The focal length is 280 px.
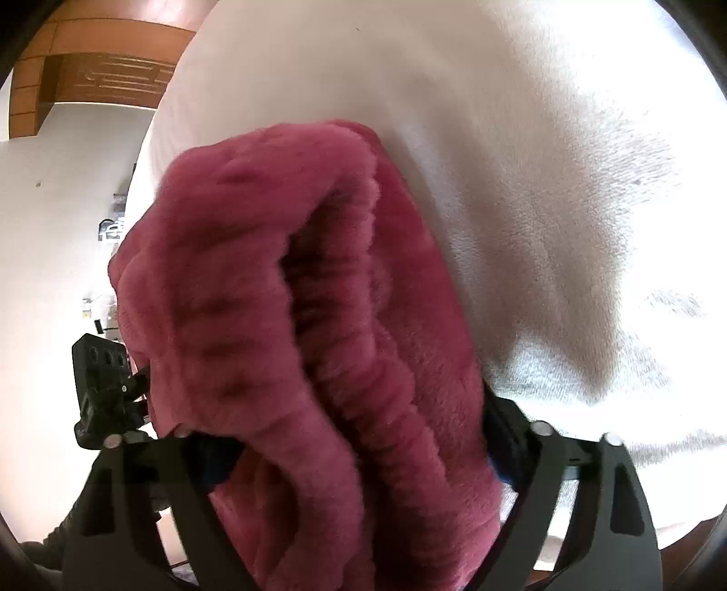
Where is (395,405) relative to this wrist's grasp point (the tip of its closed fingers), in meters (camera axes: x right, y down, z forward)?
(0.009, -0.007, -0.052)

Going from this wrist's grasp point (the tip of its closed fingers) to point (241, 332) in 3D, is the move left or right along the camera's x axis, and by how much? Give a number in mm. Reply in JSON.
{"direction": "left", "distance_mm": 29}

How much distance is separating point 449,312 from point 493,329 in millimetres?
29

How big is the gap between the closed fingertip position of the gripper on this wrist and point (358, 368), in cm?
5.6

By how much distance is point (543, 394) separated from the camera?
0.312 feet

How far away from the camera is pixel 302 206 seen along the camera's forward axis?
2.67 inches

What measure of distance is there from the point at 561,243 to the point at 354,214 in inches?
3.09

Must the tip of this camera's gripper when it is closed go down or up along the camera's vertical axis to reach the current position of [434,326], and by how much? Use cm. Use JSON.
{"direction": "up", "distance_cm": 2.9}

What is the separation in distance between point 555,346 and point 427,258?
6.3cm

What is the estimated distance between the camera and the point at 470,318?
0.11m

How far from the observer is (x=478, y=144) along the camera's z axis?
0.10 m

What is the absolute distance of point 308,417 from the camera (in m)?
0.07

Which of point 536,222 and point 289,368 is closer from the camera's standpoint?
point 289,368

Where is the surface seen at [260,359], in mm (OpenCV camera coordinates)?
(-23, 13, 63)

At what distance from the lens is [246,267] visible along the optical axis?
0.06 metres

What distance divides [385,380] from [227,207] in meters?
0.06

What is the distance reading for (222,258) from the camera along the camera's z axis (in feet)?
0.20

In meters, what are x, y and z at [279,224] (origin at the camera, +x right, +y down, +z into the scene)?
(-0.020, -0.019, 0.066)

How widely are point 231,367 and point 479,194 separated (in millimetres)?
109

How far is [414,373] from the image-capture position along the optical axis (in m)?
0.09

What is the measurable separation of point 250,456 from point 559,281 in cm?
12.7

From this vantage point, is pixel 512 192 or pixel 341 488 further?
pixel 512 192

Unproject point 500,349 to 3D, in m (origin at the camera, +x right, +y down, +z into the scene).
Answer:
(0.058, 0.019, 0.107)

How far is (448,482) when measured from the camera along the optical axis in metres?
0.08

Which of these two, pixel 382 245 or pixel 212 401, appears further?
pixel 382 245
